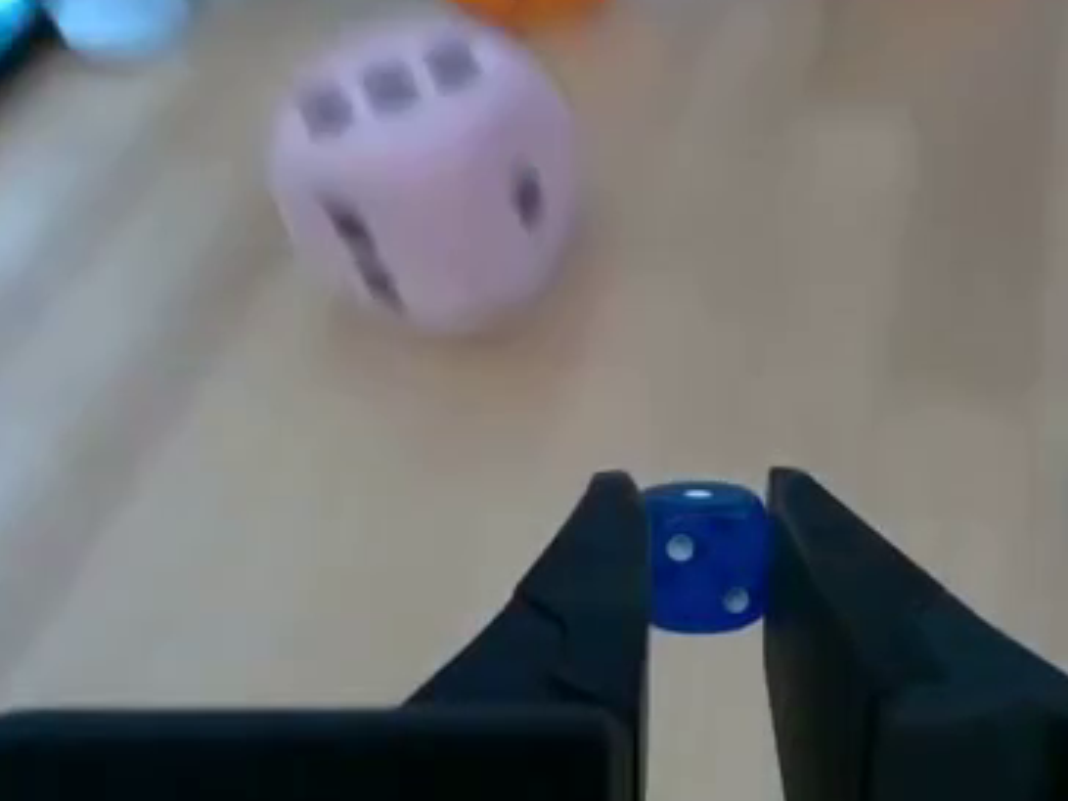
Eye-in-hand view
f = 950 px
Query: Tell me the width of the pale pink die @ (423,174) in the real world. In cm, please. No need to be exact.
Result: That'd be about 11 centimeters.
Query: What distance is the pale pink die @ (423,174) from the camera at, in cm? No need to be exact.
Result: Close to 29 centimeters.
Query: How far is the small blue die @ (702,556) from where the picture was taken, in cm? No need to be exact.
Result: It's about 10 centimeters away.
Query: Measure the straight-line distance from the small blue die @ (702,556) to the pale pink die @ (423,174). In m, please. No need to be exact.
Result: Roughly 0.21 meters.
